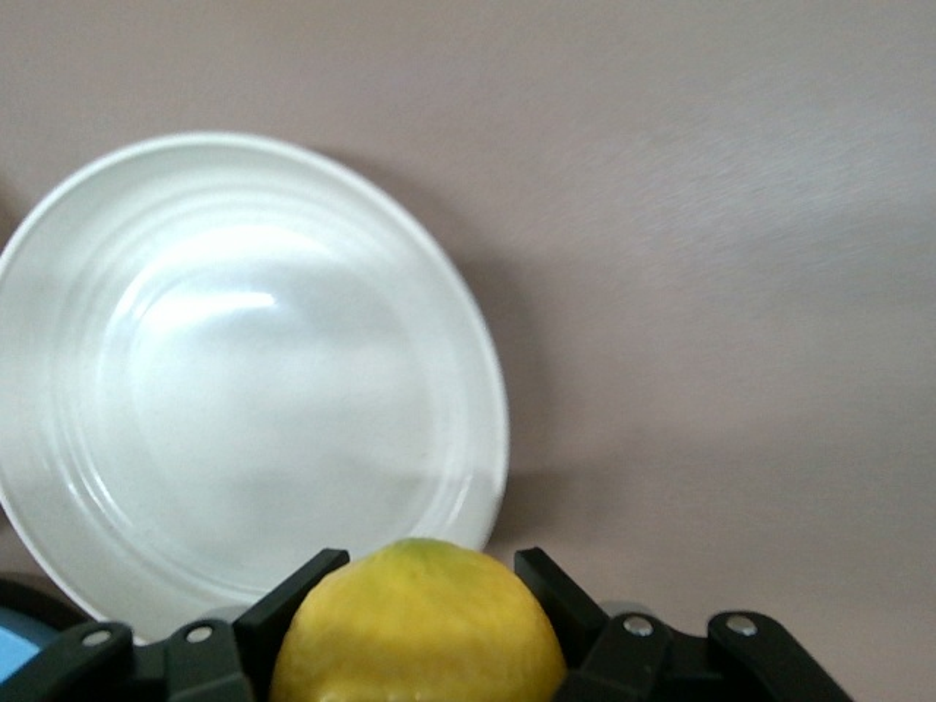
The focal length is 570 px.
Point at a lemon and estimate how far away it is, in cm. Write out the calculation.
Position in the image: (427, 620)
Endpoints: (293, 620), (547, 620)
Size in pixels = 547 − 293 = 254 px
True size ≈ 5.1 cm
Depth = focal length × true size ÷ size in pixels = 570 × 5.1 ÷ 254 = 11.4 cm
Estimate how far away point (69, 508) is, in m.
0.232
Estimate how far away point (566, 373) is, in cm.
20.8
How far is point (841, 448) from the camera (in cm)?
20.0
